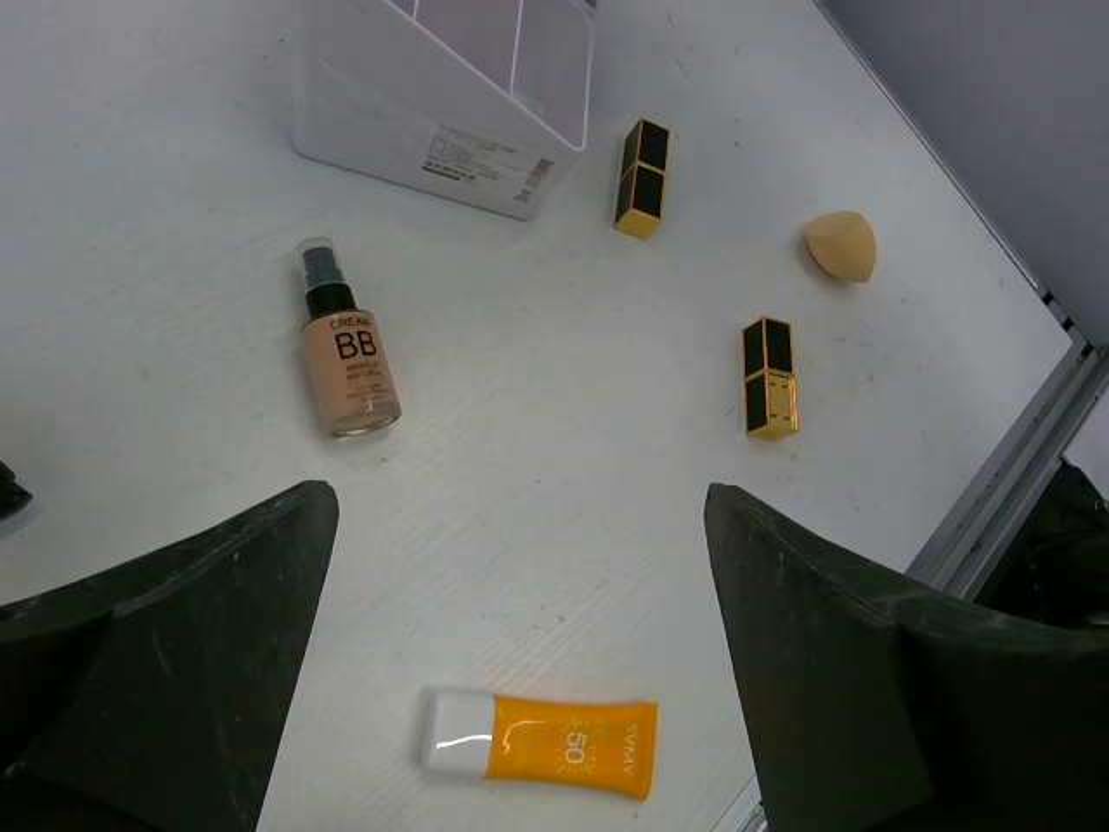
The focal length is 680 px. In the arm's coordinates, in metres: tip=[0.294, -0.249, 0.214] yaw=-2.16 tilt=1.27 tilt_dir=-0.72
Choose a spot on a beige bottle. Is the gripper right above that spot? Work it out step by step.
Beige bottle: at (352, 380)
Spot straight below the gripper: (376, 593)
Error right in the image ≈ -0.025 m
Error up in the image ≈ 0.089 m
Image right, in the arm's axes = (cos(yaw), sin(yaw)) = (cos(-2.16), sin(-2.16)) = (-0.556, -0.831)
Image up, in the arm's axes = (-sin(yaw), cos(yaw)) = (0.831, -0.556)
Move = error right · image right + error up · image up = -0.025 · (-0.556, -0.831) + 0.089 · (0.831, -0.556) = (0.088, -0.029) m
New position = tip + move = (0.294, -0.249) + (0.088, -0.029) = (0.382, -0.278) m
Distance to move = √(0.088² + (-0.029)²) = 0.093 m
Lined up (within 0.02 m)? 0.093 ≥ 0.02, so no
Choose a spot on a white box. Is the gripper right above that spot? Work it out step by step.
White box: at (456, 99)
Spot straight below the gripper: (376, 593)
Error right in the image ≈ 0.003 m
Error up in the image ≈ 0.216 m
Image right, in the arm's axes = (cos(yaw), sin(yaw)) = (cos(-2.16), sin(-2.16)) = (-0.556, -0.831)
Image up, in the arm's axes = (-sin(yaw), cos(yaw)) = (0.831, -0.556)
Move = error right · image right + error up · image up = 0.003 · (-0.556, -0.831) + 0.216 · (0.831, -0.556) = (0.178, -0.123) m
New position = tip + move = (0.294, -0.249) + (0.178, -0.123) = (0.472, -0.372) m
Distance to move = √(0.178² + (-0.123)²) = 0.216 m
Lined up (within 0.02 m)? 0.216 ≥ 0.02, so no
